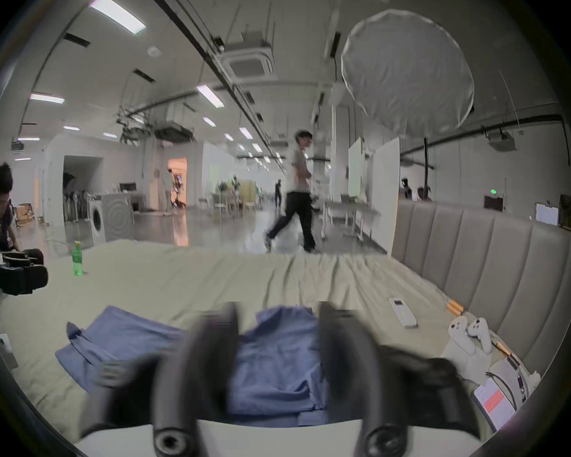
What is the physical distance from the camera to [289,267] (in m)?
0.81

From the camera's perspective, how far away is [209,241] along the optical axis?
300.4cm

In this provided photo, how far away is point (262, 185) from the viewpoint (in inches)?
297.13

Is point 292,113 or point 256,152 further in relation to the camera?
point 256,152

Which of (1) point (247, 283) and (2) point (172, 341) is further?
(1) point (247, 283)

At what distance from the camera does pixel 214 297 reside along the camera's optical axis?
1.704 ft

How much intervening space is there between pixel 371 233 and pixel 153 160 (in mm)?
8194

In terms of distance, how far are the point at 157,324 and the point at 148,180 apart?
26.089 ft

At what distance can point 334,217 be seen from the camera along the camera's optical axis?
549.6 centimetres

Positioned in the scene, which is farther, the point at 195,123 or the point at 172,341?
the point at 195,123

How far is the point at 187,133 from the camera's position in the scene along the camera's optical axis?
232.15 inches

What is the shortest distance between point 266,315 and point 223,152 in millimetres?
8415

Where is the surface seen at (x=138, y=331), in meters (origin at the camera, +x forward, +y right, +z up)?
(0.291, -0.364, -0.258)

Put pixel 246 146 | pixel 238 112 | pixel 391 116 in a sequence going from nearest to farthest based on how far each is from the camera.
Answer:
pixel 391 116, pixel 238 112, pixel 246 146

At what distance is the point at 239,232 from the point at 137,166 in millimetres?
6164

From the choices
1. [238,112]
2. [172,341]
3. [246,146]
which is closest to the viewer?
[172,341]

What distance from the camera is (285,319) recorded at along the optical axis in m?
0.42

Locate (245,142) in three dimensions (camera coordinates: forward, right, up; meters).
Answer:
(7.697, -1.855, 4.106)

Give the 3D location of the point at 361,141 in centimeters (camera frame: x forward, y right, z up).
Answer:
(342.8, 168.5, 191.1)

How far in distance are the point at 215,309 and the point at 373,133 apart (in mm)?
7367

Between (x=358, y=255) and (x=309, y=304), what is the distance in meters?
0.60

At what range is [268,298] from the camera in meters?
0.54

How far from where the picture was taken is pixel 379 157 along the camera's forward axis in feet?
9.58
